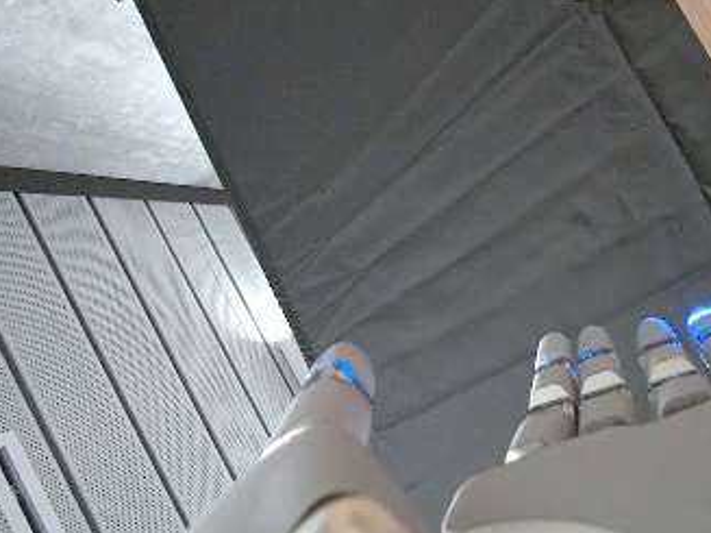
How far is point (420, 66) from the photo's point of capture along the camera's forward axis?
83.9cm

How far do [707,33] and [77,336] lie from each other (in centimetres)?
158.6

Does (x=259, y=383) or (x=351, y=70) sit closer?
(x=351, y=70)

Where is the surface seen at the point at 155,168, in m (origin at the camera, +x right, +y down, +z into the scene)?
(-0.674, -0.311, 1.987)

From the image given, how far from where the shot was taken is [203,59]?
46.05 inches

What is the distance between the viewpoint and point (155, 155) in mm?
1924

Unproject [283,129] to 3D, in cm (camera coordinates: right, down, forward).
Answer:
(-12.6, -24.5, 103.7)

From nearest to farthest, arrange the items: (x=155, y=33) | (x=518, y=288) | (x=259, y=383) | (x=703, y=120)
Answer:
(x=703, y=120)
(x=518, y=288)
(x=155, y=33)
(x=259, y=383)

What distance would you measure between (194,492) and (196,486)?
0.02 metres

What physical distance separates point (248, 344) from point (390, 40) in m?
1.30

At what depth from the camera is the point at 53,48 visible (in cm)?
141.6

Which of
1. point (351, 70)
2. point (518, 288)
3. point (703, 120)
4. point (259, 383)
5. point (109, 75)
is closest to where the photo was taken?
point (703, 120)

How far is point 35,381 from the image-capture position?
1.39 m

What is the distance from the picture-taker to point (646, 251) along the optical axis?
62.0 centimetres

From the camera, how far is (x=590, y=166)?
0.68 m

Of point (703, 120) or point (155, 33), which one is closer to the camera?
point (703, 120)

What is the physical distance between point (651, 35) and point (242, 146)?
80.3 centimetres

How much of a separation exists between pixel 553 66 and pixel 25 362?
54.24 inches

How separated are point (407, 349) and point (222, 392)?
1019 millimetres

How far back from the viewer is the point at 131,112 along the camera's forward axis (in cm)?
169.6

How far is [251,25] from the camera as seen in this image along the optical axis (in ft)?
3.53

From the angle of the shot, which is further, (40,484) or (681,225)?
(40,484)

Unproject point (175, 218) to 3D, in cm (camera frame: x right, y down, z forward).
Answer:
(-63.1, -15.3, 203.0)
